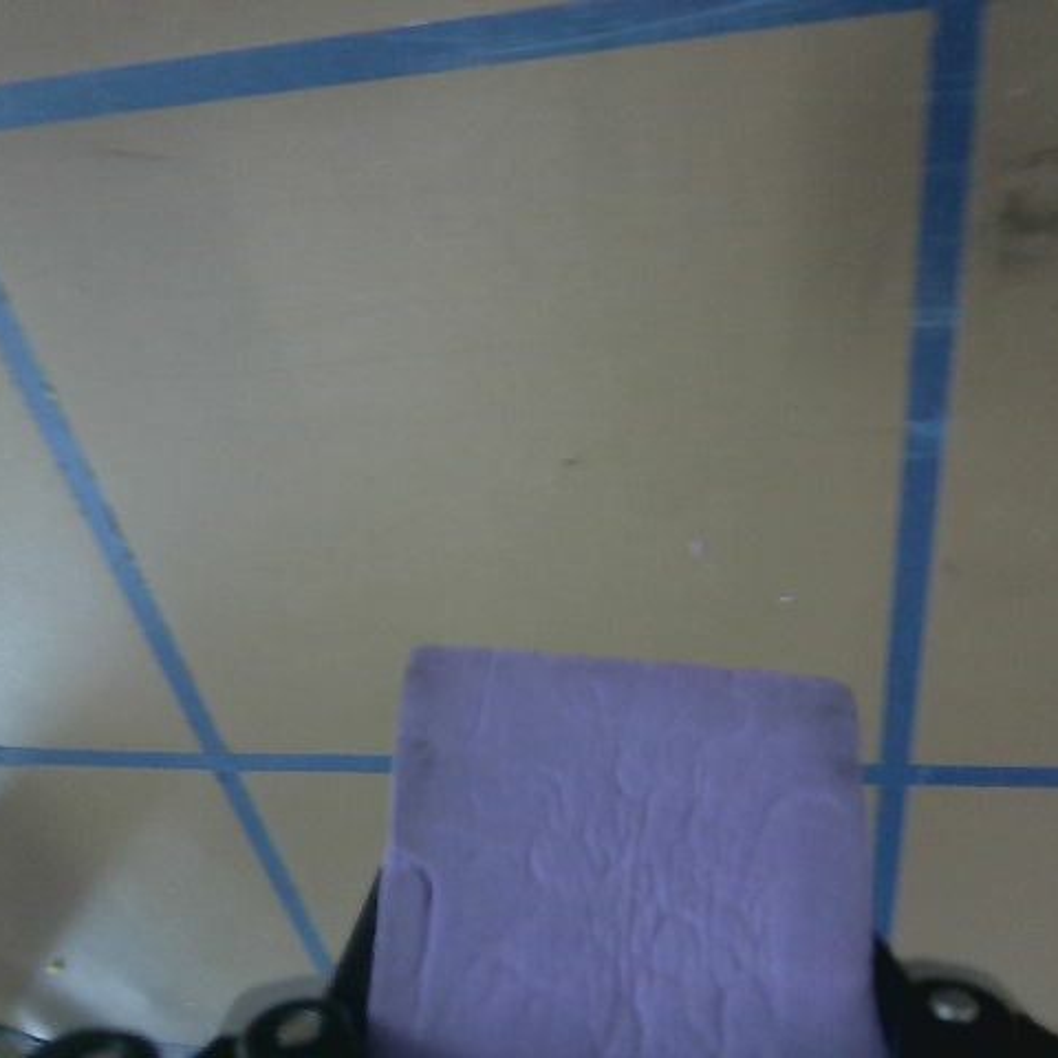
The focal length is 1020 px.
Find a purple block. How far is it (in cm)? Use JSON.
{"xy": [616, 860], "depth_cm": 11.3}
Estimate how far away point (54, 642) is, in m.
0.358
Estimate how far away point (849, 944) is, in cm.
11.0
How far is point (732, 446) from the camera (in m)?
0.268
